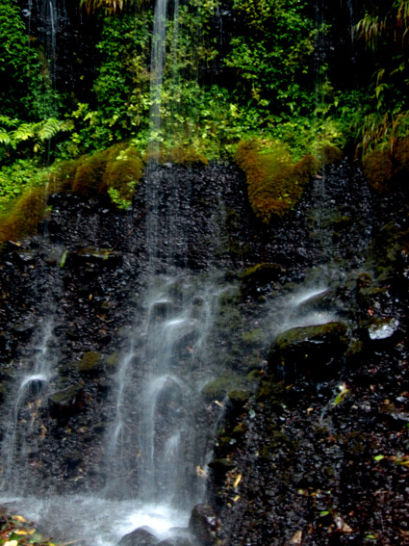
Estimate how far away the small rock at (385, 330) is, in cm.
523.8
